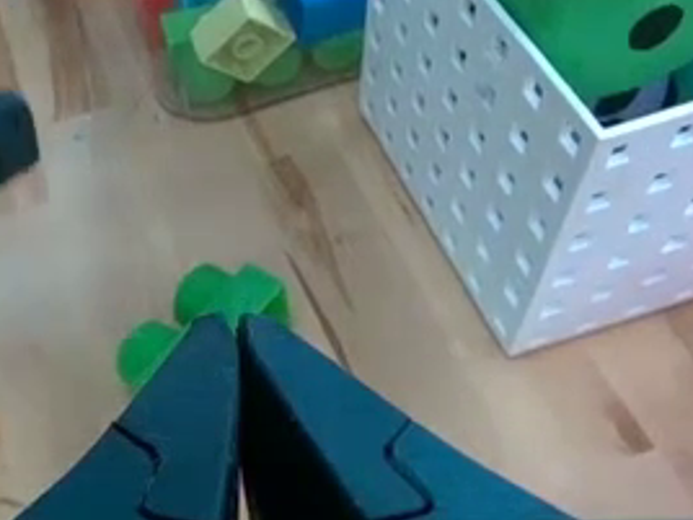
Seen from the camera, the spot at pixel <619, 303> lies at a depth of 0.333 meters.
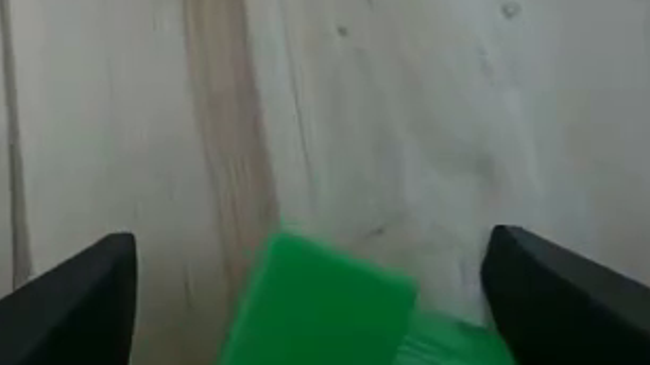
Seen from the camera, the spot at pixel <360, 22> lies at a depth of 0.111 meters.
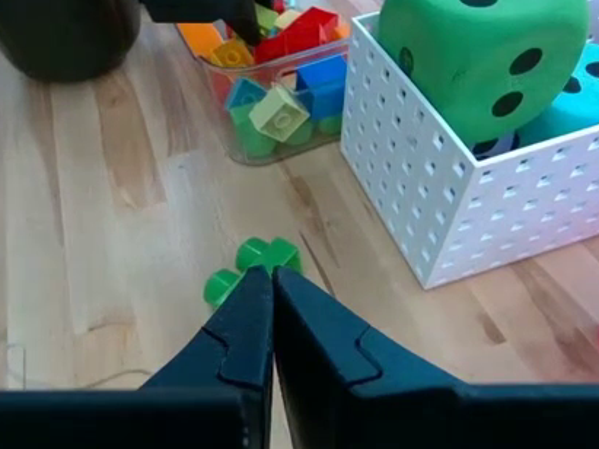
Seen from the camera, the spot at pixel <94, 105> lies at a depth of 0.451 meters.
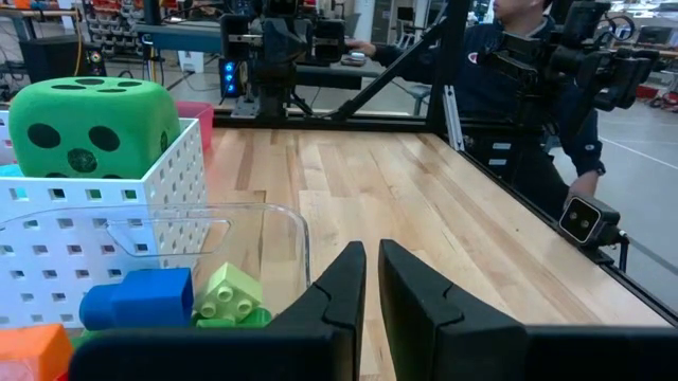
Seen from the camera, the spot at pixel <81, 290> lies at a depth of 0.235 meters.
